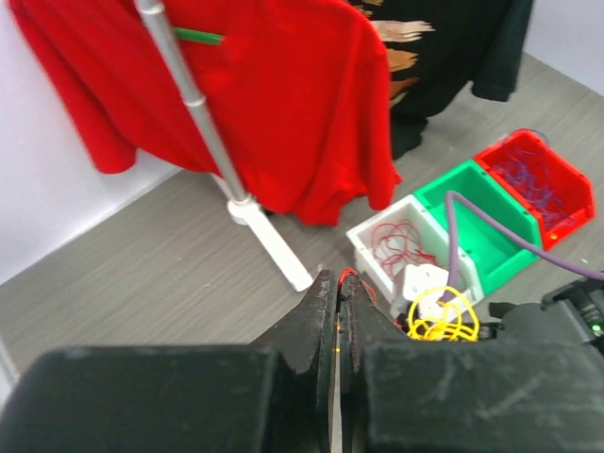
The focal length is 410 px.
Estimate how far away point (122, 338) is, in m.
0.603
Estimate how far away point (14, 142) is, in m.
0.544
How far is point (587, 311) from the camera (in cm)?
33.0
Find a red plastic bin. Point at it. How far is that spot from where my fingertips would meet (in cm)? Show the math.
Where the fingertips would meet: pixel (335, 277), depth ≈ 14.9 cm
Red plastic bin: pixel (538, 178), depth ≈ 67.5 cm
Forward = object depth − fingertip depth = 67.5 − 14.9 = 52.6 cm
Right of the fingertips ≈ 32.8 cm
Down from the fingertips ≈ -10.1 cm
Distance = √(forward² + right² + down²) = √(52.6² + 32.8² + (-10.1)²) = 62.8 cm
